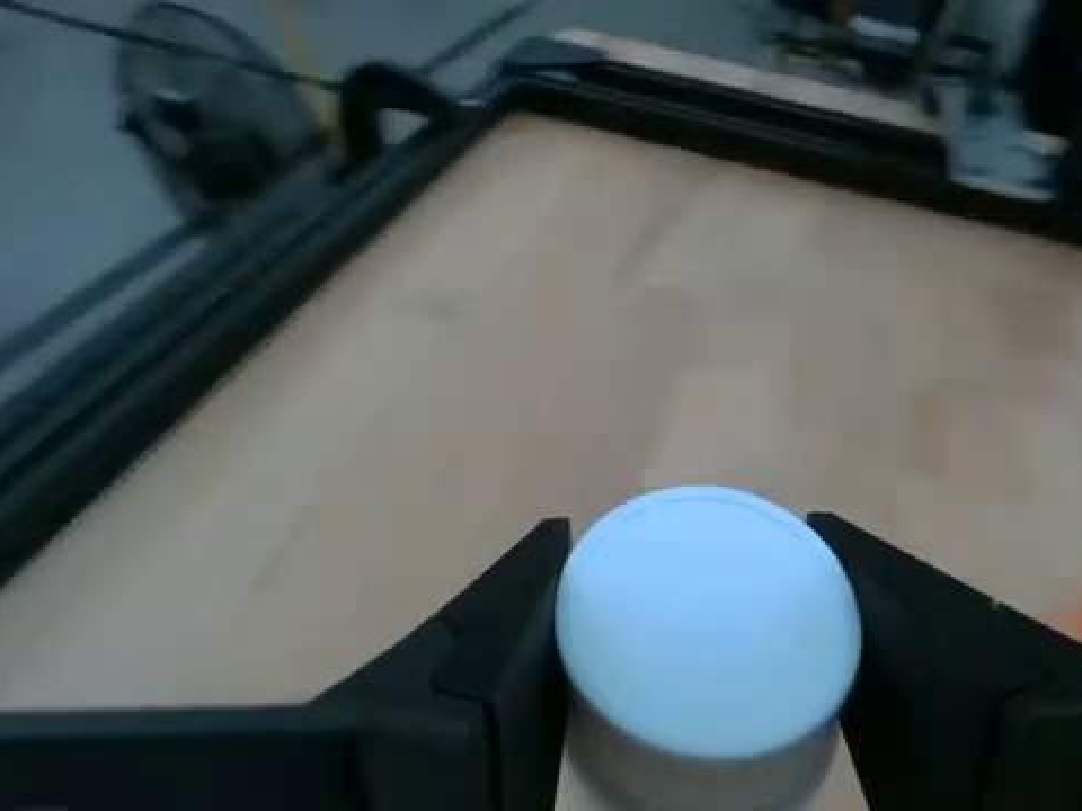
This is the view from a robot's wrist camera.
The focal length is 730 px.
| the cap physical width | 1.3 inches |
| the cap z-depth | 3.1 inches |
